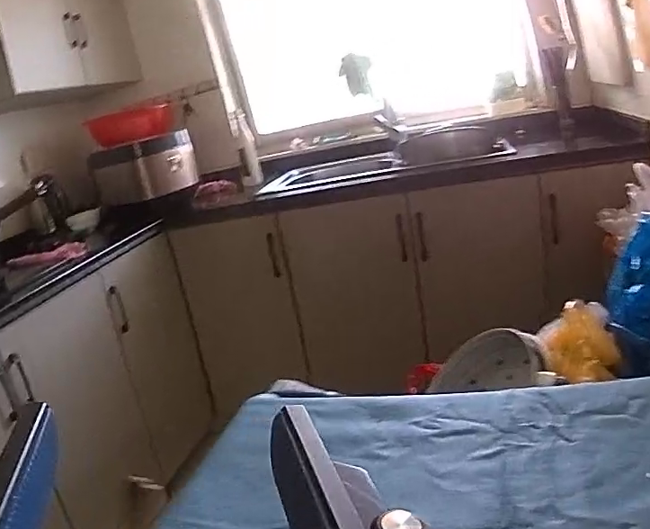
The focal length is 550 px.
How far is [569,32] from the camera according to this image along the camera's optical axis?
149.1 centimetres

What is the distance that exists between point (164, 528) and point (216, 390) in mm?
1401

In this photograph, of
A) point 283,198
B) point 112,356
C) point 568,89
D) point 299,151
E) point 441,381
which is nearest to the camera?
point 441,381

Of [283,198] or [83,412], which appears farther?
[283,198]

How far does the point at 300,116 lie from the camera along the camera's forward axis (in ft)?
6.820

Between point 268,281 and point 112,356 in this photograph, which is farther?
point 268,281

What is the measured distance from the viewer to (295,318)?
1.612 metres

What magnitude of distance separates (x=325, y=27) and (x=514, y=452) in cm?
181.6

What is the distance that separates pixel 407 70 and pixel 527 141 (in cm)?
59.2

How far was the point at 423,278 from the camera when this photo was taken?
148.4 cm

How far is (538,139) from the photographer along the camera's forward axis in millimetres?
1525

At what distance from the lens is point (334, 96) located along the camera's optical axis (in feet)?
6.633

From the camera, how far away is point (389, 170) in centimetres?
150.9

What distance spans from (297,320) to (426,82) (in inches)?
38.74

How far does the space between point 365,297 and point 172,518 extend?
1.148 m

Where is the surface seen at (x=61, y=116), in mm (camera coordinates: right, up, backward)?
(-984, 583, -1892)

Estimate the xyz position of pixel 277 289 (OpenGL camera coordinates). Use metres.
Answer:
(-0.137, -0.071, -1.591)

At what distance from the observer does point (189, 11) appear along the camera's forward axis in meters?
1.912

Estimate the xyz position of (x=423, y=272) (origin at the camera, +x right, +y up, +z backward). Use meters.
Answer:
(0.269, -0.020, -1.478)

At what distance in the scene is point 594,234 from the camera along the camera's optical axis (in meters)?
1.324

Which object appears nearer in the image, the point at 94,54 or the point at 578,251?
the point at 578,251

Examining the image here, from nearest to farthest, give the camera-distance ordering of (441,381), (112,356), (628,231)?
1. (441,381)
2. (628,231)
3. (112,356)

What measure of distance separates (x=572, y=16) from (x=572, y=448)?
151.7 cm
